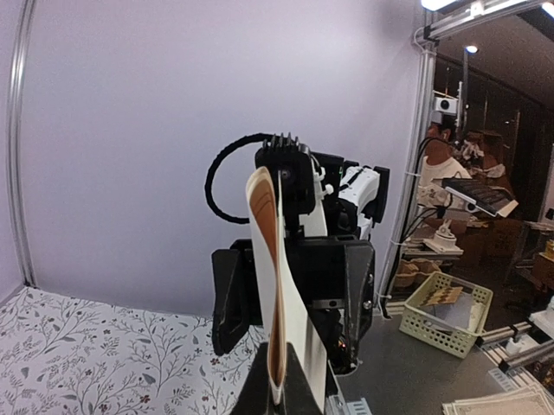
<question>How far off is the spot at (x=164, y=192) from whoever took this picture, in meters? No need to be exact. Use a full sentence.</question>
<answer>The estimated depth of the spot at (x=164, y=192) from the camera is 0.64 m.</answer>
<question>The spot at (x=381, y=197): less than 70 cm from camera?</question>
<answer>yes</answer>
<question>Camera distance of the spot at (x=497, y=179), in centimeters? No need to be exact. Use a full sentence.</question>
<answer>The range from the camera to the spot at (x=497, y=179) is 341 cm.</answer>
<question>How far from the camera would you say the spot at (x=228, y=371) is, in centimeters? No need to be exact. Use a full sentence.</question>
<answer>The distance from the camera to the spot at (x=228, y=371) is 50 cm.</answer>
